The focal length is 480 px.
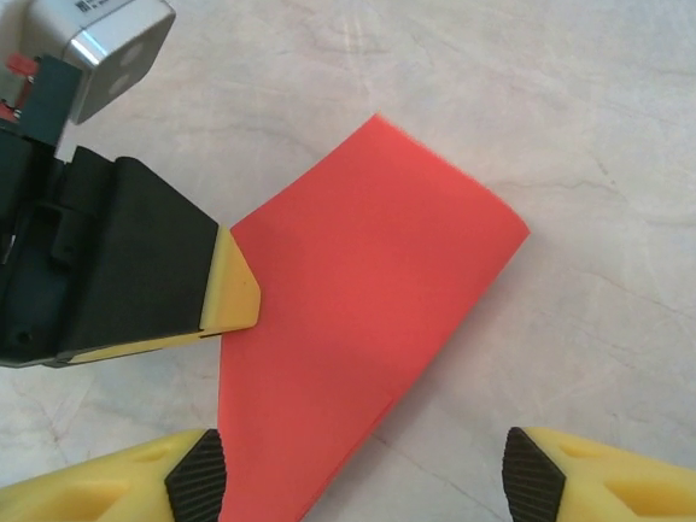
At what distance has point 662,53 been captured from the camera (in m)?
0.319

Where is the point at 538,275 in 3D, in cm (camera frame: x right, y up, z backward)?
(9.3, -0.7, -22.8)

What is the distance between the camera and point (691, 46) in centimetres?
31.9

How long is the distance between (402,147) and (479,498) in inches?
6.10

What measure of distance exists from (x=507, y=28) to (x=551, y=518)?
0.378m

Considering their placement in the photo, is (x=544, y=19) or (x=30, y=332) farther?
(x=544, y=19)

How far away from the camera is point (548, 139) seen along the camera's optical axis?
0.934 ft

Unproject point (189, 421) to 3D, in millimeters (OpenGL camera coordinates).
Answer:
(-70, -71, -209)

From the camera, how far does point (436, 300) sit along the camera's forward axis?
19.7cm

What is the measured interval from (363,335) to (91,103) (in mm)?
131

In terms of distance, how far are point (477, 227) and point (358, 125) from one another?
140 millimetres

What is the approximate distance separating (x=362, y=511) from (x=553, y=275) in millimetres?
138

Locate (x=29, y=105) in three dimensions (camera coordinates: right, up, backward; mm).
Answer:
(-74, 36, -112)

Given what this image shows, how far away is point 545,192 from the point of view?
260mm

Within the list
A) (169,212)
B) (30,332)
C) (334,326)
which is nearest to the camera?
(30,332)

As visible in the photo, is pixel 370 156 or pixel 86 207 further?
pixel 370 156

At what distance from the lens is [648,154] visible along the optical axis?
0.265 metres

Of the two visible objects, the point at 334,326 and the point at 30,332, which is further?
the point at 334,326

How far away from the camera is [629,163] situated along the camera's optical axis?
264 mm

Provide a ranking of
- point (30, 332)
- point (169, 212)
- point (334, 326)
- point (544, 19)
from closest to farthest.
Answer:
1. point (30, 332)
2. point (169, 212)
3. point (334, 326)
4. point (544, 19)

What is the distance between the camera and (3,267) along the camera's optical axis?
0.121 meters

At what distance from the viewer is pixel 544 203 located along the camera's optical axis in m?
0.255

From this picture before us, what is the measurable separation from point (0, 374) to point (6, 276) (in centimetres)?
15.7
